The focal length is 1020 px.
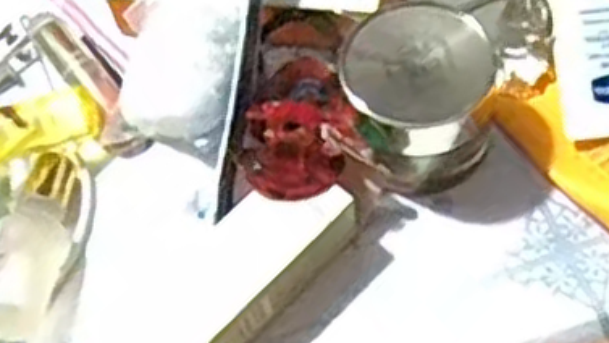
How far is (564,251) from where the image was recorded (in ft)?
1.44

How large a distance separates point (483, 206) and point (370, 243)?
55 millimetres

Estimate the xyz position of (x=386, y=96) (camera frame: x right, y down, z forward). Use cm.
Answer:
(3.4, -3.1, 42.1)

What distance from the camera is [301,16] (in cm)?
48.9

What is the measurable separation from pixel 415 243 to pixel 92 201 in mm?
148

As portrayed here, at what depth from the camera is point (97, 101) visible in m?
0.48

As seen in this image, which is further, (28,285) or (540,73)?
(540,73)

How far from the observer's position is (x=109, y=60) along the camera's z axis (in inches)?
20.00

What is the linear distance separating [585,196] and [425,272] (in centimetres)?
7.8

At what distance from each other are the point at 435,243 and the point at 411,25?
0.10m

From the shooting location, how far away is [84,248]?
464 mm

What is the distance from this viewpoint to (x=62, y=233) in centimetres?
45.5

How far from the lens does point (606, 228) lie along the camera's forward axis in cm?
43.5

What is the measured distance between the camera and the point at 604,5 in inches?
18.24

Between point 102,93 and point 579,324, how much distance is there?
241 millimetres

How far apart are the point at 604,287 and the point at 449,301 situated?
0.219 feet

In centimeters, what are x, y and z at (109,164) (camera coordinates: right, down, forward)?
(-9.0, -0.3, 48.3)

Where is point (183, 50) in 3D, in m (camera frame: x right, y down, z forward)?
(-0.054, -0.054, 0.461)

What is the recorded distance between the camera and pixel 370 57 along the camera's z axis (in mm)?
430
